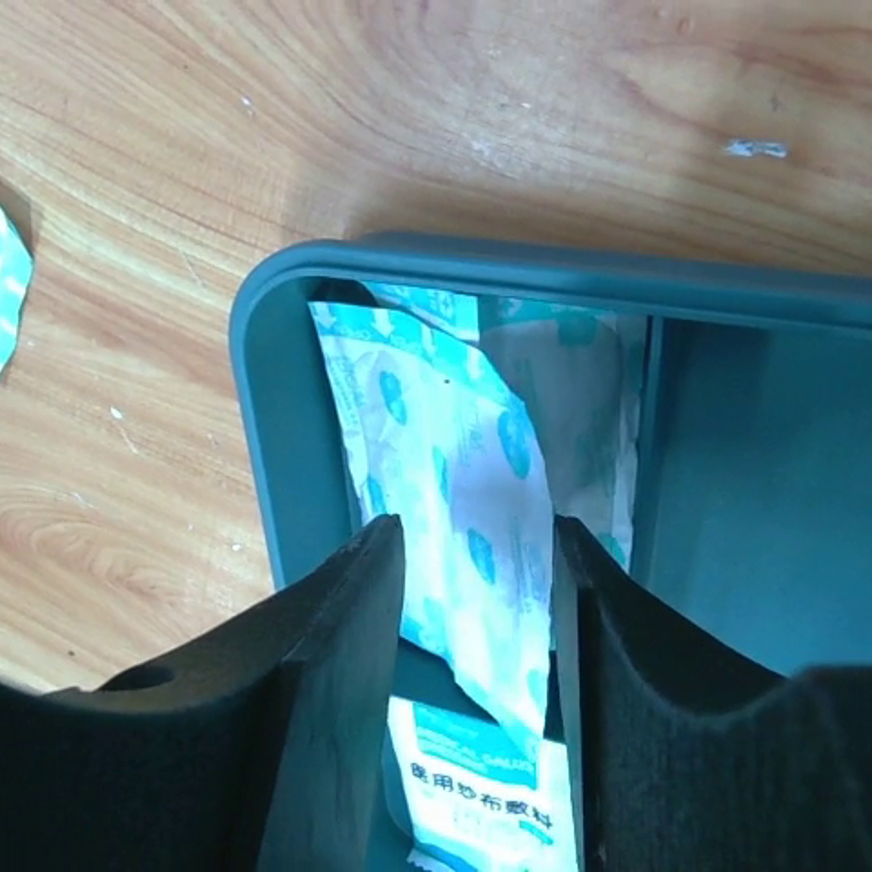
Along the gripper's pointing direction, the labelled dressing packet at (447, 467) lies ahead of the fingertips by 0.010 m.
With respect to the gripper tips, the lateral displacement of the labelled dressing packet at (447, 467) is 0.005 m left.
